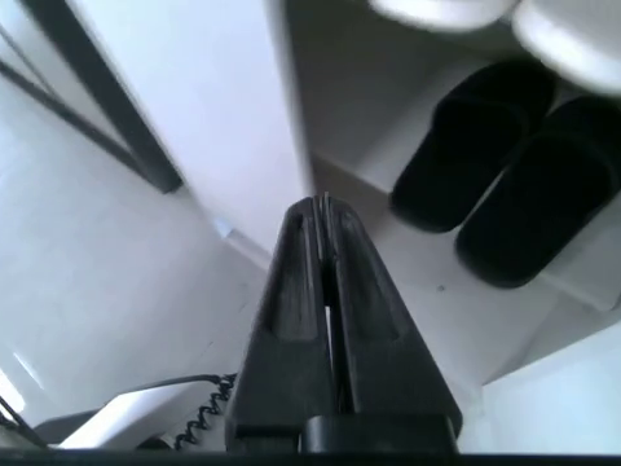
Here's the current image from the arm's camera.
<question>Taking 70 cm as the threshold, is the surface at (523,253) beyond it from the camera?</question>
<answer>Nope.</answer>
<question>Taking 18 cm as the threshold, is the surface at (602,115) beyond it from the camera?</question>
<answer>Yep.</answer>
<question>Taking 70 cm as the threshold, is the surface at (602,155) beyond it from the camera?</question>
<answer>Nope.</answer>
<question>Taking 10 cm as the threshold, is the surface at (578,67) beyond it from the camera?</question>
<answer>Yep.</answer>
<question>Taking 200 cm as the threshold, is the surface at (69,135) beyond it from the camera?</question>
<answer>Nope.</answer>
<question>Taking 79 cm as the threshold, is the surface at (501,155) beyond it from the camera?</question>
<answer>Nope.</answer>
